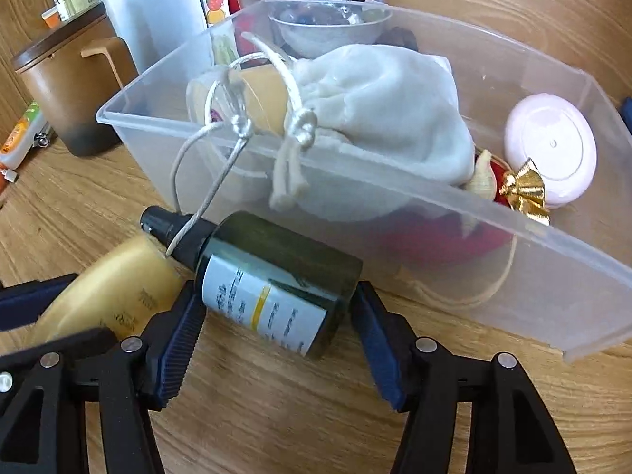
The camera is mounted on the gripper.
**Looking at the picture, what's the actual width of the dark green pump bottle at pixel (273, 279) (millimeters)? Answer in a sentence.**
The breadth of the dark green pump bottle at pixel (273, 279) is about 37 mm.

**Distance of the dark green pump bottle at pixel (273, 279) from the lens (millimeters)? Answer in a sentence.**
Along the camera's viewing axis, the dark green pump bottle at pixel (273, 279) is 90 mm out.

